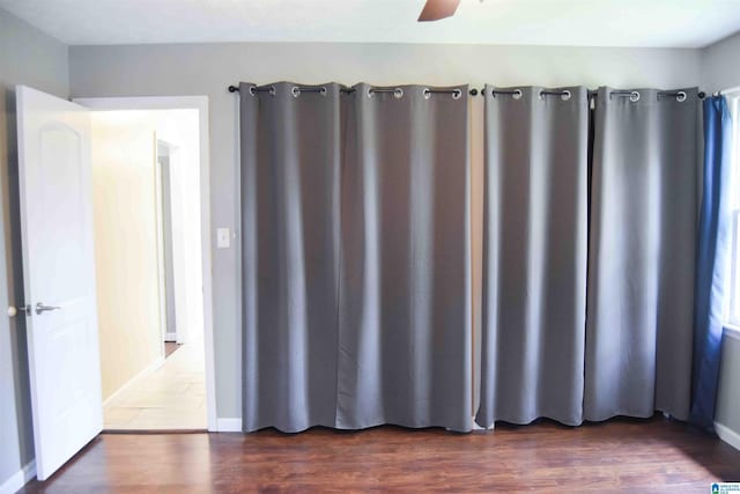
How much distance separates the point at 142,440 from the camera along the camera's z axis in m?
2.49

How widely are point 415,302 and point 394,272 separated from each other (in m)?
0.23

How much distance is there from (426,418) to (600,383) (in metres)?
1.14

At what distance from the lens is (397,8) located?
2.06m

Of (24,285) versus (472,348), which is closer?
(24,285)

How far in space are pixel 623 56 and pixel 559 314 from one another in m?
1.71

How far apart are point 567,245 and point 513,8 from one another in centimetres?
138

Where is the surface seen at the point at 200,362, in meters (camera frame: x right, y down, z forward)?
(-1.67, 1.14, 3.89)

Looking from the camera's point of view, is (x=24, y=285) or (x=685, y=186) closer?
(x=24, y=285)

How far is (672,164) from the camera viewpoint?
97.0 inches

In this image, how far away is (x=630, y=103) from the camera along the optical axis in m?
2.45

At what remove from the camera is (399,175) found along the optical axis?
241cm

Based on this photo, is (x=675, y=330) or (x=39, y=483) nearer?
(x=39, y=483)

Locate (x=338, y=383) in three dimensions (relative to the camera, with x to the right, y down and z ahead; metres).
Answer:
(-0.20, 0.86, 2.47)

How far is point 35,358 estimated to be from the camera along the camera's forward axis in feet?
6.55

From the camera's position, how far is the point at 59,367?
2.16 metres

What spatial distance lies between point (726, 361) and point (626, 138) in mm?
1502

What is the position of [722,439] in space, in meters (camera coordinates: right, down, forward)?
(2.17, 1.18, 2.43)

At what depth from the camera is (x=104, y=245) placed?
2926mm

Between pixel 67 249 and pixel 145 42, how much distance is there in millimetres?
1330

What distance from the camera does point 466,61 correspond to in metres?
2.50
